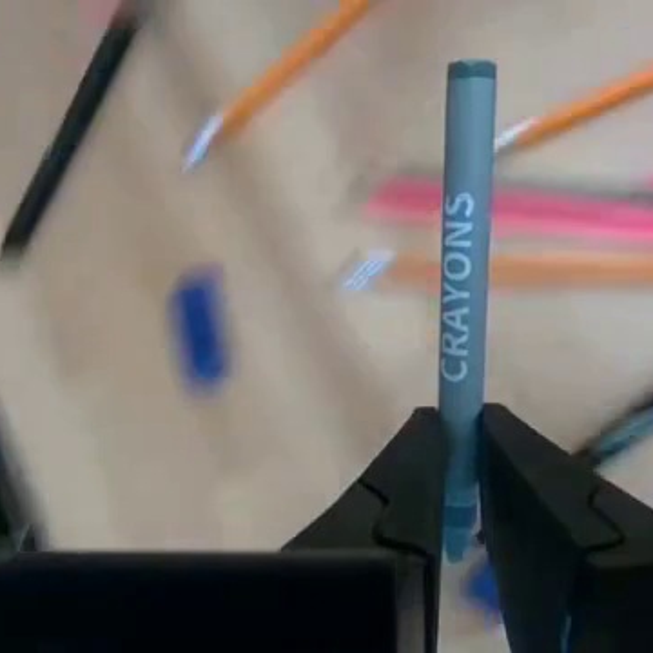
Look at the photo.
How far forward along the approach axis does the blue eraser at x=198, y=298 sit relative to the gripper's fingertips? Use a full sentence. In the gripper's forward direction, the gap from the tips to the blue eraser at x=198, y=298 measures 16.1 centimeters.
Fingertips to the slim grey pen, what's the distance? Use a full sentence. The distance separating the slim grey pen from the fingertips is 6.0 centimeters.
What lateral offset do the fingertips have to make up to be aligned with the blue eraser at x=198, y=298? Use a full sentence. The lateral shift required before the jaws line up with the blue eraser at x=198, y=298 is 10.3 centimeters left.
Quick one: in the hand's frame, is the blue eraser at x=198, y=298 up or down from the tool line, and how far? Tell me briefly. You'd move 2.5 centimeters down.
